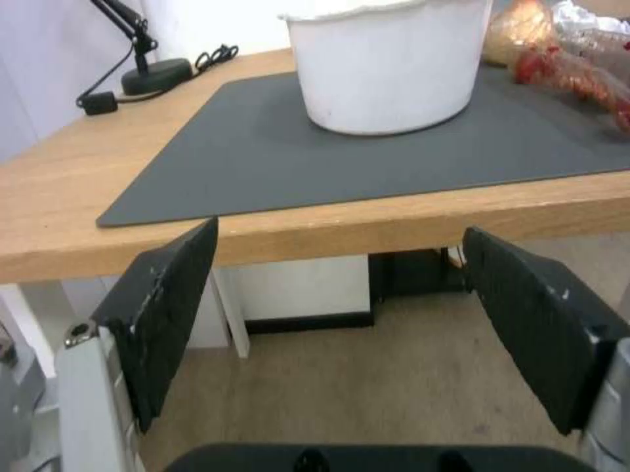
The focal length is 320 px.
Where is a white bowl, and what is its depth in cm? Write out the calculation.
Position in the image: (386, 67)
Edges: (296, 67), (478, 67)
Apparent size = 478 − 296 = 182 px
Real size ≈ 18.5 cm
Distance from the camera = focal length × real size / apparent size = 320 × 18.5 / 182 = 32.5 cm
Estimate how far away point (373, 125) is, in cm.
32.9
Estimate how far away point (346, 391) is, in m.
1.062
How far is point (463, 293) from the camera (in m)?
1.283
